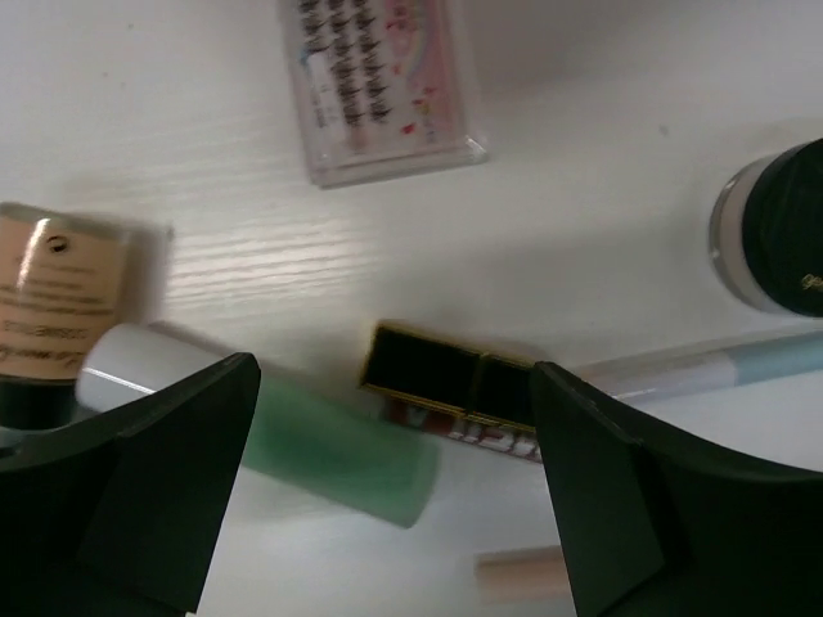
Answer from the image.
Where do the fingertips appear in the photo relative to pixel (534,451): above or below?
In the photo, the fingertips are above pixel (534,451).
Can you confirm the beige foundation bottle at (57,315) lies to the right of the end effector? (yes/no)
no
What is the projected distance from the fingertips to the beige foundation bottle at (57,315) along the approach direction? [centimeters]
It's 1.1 cm.
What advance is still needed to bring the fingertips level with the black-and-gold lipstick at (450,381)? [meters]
The black-and-gold lipstick at (450,381) is 0.007 m ahead.
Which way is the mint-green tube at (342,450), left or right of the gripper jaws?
Left, that's it.
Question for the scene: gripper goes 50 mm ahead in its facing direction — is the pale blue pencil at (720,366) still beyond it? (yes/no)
no
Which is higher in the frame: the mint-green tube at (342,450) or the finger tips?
In the frame, the finger tips appear higher than the mint-green tube at (342,450).
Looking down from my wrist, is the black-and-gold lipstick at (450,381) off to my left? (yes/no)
no
